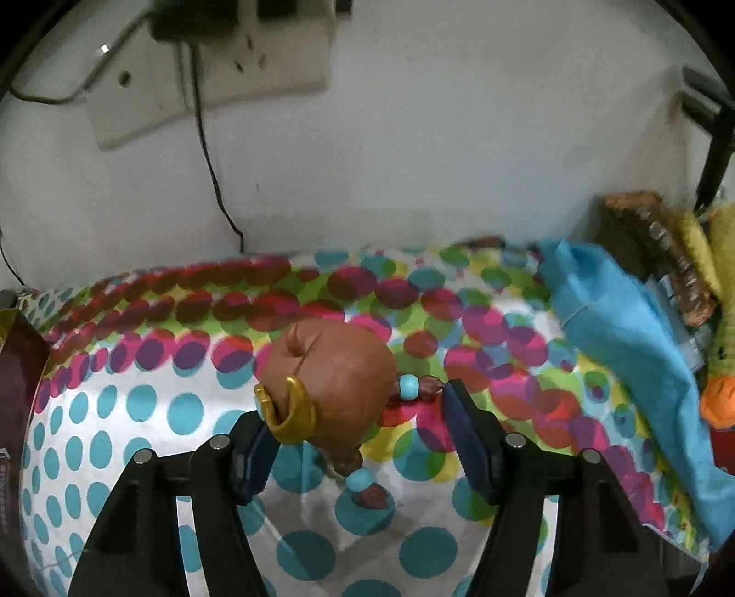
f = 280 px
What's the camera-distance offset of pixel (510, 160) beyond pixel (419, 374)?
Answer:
21 millimeters
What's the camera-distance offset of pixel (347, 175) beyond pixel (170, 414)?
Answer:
48 millimeters
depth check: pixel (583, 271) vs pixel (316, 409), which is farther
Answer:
pixel (583, 271)
